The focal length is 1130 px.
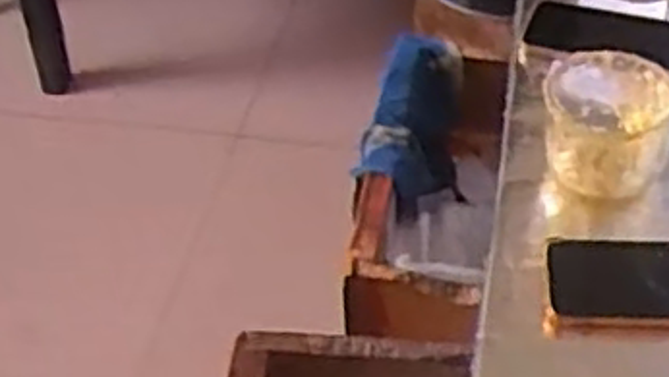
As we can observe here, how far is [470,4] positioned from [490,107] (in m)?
0.965

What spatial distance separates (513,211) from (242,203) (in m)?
1.330

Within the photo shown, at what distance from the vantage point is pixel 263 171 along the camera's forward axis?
229.6cm

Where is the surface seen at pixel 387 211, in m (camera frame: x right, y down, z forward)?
(0.047, 0.020, 1.001)

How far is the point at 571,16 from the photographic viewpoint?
1.078 m

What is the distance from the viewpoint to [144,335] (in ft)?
6.472

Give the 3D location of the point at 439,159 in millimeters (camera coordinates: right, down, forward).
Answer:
(113, -31, 1209)

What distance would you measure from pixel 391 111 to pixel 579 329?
339mm

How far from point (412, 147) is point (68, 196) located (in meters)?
1.212

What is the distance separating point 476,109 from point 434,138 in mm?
61

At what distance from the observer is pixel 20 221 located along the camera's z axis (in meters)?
2.109

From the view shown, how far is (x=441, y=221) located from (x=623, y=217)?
204 mm

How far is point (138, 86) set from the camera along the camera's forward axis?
2393 mm

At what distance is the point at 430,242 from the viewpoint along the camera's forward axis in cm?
102.5

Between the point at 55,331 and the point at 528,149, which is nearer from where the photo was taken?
the point at 528,149

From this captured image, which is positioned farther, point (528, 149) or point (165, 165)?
point (165, 165)

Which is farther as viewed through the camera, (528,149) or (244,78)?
(244,78)

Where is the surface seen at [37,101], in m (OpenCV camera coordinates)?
(-0.637, -0.189, 2.519)

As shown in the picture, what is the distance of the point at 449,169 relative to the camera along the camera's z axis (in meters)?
1.208

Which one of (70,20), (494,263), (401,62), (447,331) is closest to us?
(494,263)

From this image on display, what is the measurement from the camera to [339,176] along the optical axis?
2270mm

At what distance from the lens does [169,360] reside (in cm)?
193.8

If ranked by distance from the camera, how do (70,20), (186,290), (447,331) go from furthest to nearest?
(70,20)
(186,290)
(447,331)
